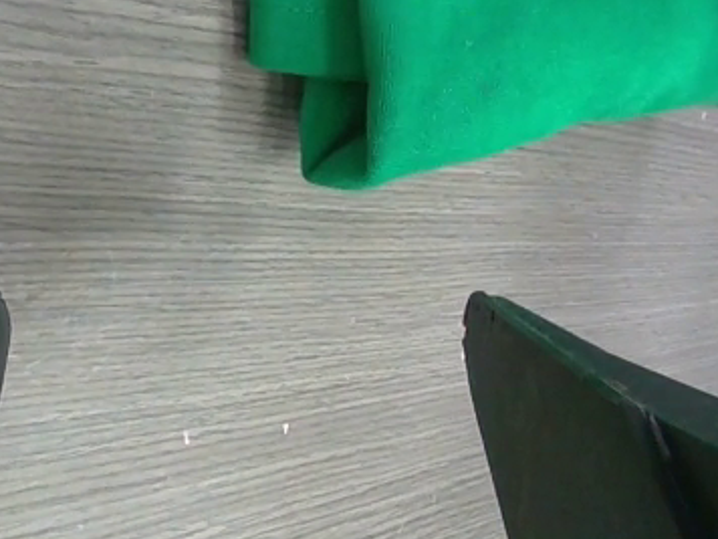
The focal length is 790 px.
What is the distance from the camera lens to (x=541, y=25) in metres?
0.189

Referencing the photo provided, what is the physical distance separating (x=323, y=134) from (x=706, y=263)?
0.289 m

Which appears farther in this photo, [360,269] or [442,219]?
[442,219]

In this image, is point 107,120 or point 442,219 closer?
point 107,120

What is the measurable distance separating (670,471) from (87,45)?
0.127 m

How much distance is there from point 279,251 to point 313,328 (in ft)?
0.093

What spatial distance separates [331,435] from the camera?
24.2cm

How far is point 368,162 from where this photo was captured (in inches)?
6.91

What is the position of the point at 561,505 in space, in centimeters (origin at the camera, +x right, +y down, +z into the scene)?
(2.7, 3.1, 11.2)

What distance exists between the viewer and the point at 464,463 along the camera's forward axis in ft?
0.984

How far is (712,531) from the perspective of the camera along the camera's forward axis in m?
0.079

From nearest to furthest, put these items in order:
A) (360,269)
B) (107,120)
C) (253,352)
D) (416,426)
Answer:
(107,120), (253,352), (360,269), (416,426)

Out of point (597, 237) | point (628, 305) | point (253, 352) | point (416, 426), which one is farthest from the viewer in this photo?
point (628, 305)

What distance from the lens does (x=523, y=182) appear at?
0.278 m

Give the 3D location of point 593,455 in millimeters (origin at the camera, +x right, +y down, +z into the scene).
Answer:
(28, 22, 102)

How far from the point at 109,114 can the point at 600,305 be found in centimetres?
24.0

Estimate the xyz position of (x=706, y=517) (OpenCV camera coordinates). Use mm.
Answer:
(32, 23, 80)

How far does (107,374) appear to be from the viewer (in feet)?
0.585

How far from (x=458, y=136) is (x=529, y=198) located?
106 mm

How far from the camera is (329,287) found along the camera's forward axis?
22.4 centimetres

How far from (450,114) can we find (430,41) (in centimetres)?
1.7

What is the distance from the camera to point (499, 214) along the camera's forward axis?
273 millimetres

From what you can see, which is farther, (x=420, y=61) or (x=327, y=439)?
(x=327, y=439)
